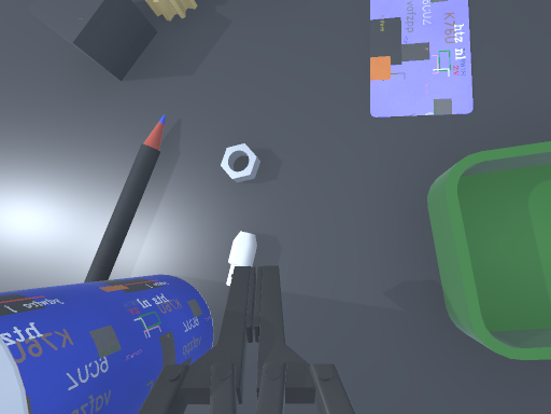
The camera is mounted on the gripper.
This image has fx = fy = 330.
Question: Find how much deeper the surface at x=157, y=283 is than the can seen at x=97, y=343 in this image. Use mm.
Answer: 63

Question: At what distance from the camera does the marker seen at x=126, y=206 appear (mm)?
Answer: 198

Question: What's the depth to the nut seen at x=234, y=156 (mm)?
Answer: 196

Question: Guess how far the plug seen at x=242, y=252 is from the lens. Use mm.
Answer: 179

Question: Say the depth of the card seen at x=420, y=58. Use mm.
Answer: 187

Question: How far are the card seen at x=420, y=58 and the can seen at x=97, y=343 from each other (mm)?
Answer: 207

